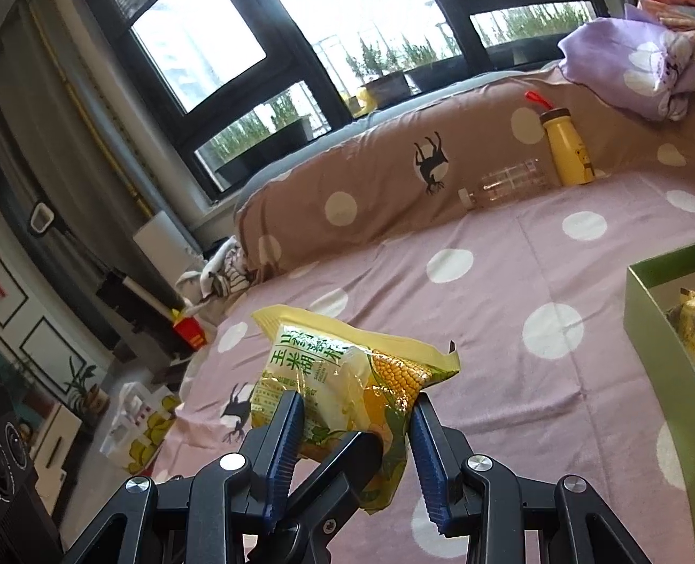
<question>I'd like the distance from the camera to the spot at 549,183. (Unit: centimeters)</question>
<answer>48.0 centimetres.</answer>
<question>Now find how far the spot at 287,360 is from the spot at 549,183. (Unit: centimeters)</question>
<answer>55.3 centimetres.</answer>
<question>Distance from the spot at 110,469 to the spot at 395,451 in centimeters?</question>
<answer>185.1 centimetres.</answer>
